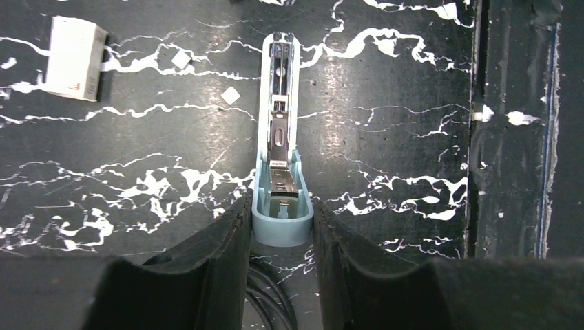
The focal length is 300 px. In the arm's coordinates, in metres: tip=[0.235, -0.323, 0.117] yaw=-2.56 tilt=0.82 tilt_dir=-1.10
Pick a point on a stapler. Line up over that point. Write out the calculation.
Stapler: at (281, 147)
Where the gripper would land: (281, 203)
Offset right in the picture ≈ 0.001 m
Offset up in the picture ≈ 0.028 m
Picture right, in the arm's axes = (cos(yaw), sin(yaw)) = (cos(-2.56), sin(-2.56)) = (-0.836, -0.549)
Picture up, in the arm's axes = (-sin(yaw), cos(yaw)) = (0.549, -0.836)
Move = offset right × picture right + offset up × picture up = 0.001 × (-0.836, -0.549) + 0.028 × (0.549, -0.836) = (0.015, -0.024) m
Goal = tip + move = (0.235, -0.323) + (0.015, -0.024) = (0.250, -0.347) m
Length of the move = √(0.015² + (-0.024)²) = 0.028 m
Lined up to begin with (within 0.02 m)? 0.028 ≥ 0.02, so no
